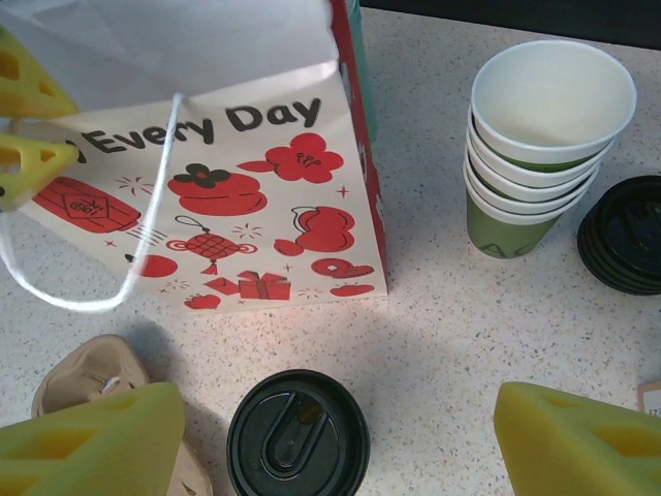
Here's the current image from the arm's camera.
Measured from the gripper fingertips, where does the black lid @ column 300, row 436 sit? Use millimetres and the camera axes x right, y down, z forward, and give x, y, z.
=> (-20, 74, 145)
Where in 3D space is the cup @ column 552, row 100, relative to the camera? Use the camera axes x right, y down, z forward and give the answer in millimetres.
=> (142, -98, 259)
